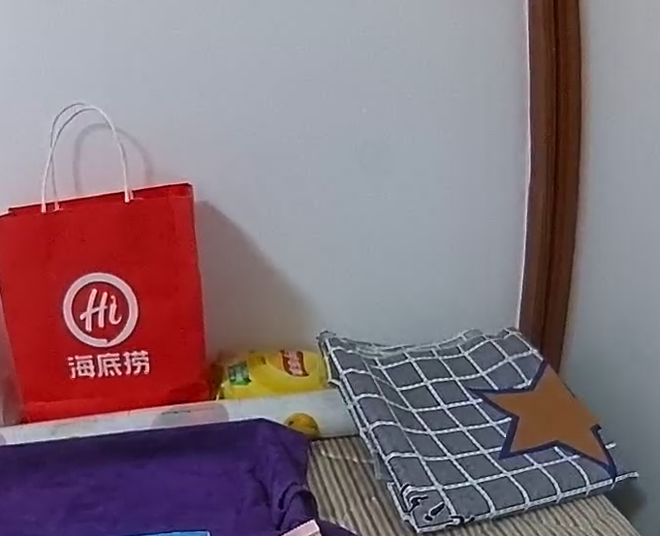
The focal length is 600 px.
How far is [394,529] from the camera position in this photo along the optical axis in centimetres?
47.8

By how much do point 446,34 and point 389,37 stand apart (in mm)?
77

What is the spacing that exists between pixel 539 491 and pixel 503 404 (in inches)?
5.84

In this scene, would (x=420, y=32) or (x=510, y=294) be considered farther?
(x=510, y=294)

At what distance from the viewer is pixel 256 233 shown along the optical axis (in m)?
0.743

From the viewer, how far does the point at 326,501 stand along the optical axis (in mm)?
517

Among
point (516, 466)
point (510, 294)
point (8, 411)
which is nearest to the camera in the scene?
point (516, 466)

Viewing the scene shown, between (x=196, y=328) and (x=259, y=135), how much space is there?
24.9 cm

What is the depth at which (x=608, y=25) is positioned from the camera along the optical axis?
643 mm

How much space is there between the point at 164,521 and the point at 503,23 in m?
0.726

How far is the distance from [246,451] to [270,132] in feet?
1.241

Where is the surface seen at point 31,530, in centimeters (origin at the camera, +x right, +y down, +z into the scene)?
(-27.0, 22.5, 45.1)

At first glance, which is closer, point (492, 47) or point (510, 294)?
point (492, 47)

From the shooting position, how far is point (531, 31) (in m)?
0.743

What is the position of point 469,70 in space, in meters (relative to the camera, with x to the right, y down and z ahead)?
(0.183, -0.268, 0.749)

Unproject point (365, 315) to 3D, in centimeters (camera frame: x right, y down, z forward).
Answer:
(4.8, 6.3, 80.0)

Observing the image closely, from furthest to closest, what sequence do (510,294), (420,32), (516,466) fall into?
(510,294) > (420,32) > (516,466)

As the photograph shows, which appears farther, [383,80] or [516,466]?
[383,80]

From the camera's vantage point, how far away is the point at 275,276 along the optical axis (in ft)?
2.501

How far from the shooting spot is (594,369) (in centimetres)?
73.2

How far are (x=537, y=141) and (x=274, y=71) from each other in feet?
1.154

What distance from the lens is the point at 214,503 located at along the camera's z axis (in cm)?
50.4

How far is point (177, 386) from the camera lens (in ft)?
2.115
